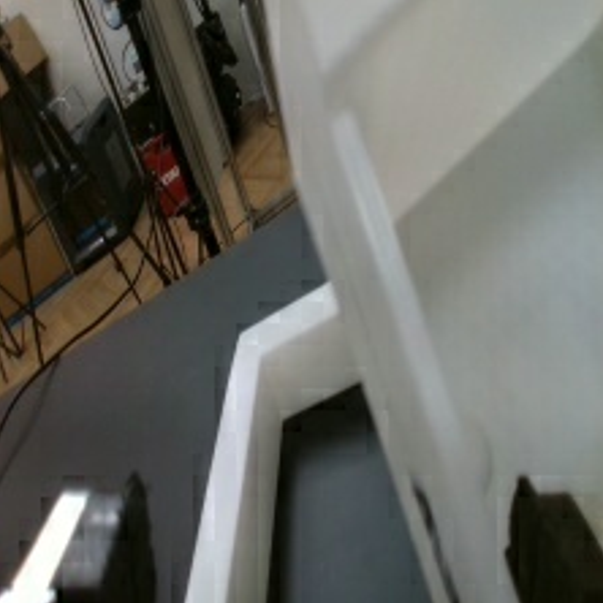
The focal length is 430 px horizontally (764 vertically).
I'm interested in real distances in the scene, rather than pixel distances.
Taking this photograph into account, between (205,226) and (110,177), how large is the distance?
3.04 metres

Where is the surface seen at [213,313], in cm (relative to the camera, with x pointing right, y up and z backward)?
(-7.6, -0.6, -36.9)

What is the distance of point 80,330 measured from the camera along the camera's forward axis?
9.856 feet

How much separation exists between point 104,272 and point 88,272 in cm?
30.3

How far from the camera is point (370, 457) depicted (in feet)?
0.71

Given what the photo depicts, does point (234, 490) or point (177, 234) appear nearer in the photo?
point (234, 490)

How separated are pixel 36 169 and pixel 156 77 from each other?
3.02 meters

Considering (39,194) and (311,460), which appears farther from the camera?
(39,194)

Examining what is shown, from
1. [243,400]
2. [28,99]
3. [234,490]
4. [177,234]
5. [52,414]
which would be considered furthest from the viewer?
[177,234]

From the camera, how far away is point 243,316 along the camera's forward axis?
1.125ft

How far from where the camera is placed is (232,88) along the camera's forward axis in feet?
12.27

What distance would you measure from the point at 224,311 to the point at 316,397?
136mm

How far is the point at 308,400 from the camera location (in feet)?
0.83

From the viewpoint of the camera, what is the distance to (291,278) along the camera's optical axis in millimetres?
338

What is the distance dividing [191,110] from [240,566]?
7.088 feet

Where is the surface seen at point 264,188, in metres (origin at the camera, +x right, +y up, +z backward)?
(-0.241, 0.418, -2.822)

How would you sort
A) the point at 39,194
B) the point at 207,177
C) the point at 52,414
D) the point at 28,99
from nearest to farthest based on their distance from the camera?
1. the point at 52,414
2. the point at 28,99
3. the point at 207,177
4. the point at 39,194

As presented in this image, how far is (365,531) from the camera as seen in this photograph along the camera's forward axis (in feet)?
0.64

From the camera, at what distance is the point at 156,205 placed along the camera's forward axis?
2331 mm

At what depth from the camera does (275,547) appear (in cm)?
21.6

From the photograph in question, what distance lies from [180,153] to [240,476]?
631 millimetres

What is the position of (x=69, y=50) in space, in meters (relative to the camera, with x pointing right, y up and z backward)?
(-2.000, 1.218, -3.723)

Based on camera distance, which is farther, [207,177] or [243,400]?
[207,177]
